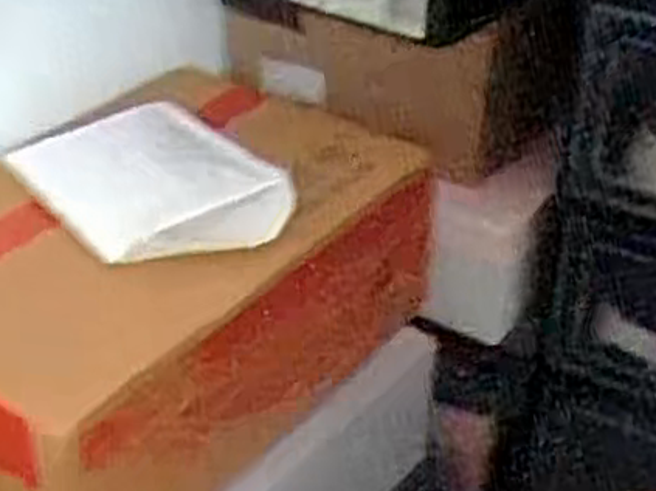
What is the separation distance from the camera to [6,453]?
521 millimetres

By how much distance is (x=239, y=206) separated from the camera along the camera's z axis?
0.629m

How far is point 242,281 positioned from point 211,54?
380 mm

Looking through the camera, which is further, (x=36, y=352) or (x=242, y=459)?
(x=242, y=459)

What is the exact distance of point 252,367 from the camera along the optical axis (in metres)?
0.610

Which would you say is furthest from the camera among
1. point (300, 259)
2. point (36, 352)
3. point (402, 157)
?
point (402, 157)

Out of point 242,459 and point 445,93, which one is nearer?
point 242,459

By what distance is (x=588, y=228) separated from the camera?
725 millimetres

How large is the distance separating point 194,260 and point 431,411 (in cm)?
26.6

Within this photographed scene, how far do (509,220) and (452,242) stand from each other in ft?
0.140

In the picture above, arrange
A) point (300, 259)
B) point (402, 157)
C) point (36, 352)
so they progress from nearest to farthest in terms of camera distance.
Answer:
point (36, 352) < point (300, 259) < point (402, 157)

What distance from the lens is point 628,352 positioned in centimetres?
77.9

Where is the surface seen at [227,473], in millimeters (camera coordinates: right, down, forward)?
(-59, 133, 623)

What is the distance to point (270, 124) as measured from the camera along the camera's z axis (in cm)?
73.0

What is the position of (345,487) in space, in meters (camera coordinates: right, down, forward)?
(0.012, 0.166, 0.733)

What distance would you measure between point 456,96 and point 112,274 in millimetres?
290

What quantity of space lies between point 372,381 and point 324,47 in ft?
0.787

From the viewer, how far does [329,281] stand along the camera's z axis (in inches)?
25.97

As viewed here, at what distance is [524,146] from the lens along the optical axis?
2.473 feet

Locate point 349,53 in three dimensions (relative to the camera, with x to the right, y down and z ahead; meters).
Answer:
(0.015, -0.134, 0.754)

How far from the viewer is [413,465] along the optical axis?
77.3cm

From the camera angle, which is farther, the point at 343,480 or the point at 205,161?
the point at 343,480

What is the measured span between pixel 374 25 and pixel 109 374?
0.297m
